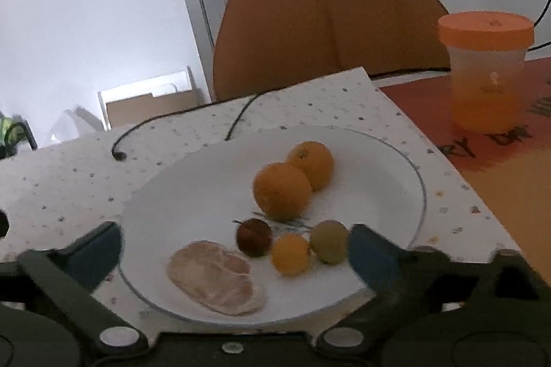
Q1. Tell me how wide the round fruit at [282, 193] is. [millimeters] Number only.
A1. 39

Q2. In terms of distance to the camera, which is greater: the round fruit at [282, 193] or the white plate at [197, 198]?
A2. white plate

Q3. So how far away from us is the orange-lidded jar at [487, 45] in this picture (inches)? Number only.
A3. 10.5

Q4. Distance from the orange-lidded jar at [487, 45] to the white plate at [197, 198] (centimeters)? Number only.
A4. 27.8

